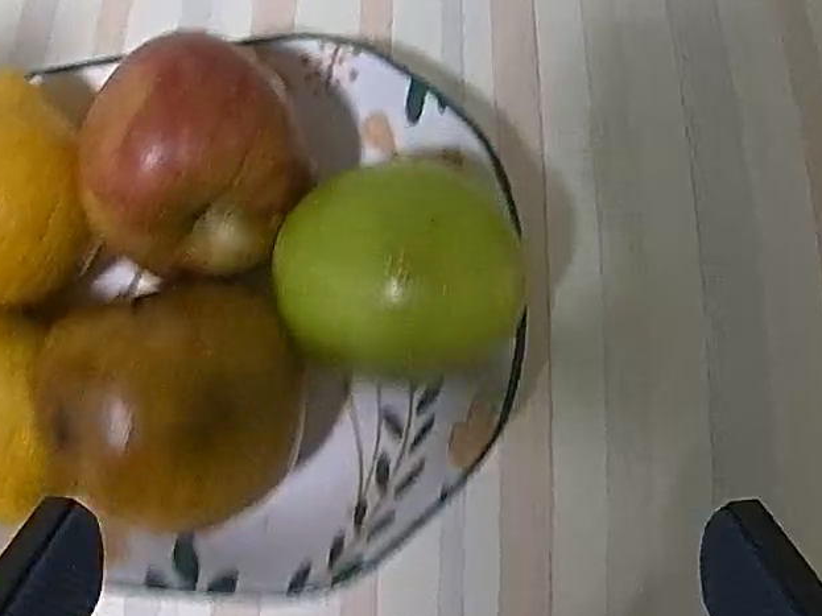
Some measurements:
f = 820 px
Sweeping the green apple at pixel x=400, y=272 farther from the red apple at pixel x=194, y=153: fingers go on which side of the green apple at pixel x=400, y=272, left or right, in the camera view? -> left
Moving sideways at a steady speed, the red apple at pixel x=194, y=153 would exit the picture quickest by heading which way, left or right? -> left
